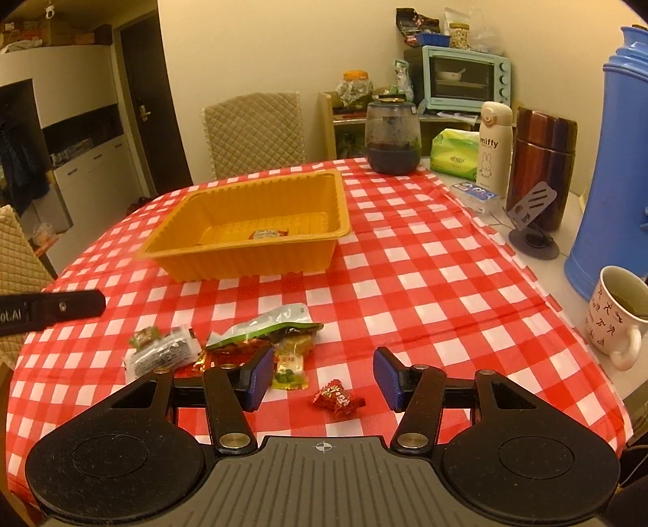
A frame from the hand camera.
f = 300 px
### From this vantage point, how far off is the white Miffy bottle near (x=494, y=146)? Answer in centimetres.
roughly 45.0 cm

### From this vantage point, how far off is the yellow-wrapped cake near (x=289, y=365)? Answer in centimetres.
roughly 25.4 cm

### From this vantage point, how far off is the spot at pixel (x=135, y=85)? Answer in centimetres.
roughly 223.7 cm

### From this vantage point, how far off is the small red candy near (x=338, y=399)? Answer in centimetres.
roughly 21.4 cm

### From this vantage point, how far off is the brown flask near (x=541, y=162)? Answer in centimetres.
roughly 35.3 cm

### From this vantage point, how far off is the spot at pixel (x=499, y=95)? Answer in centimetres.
roughly 101.6 cm

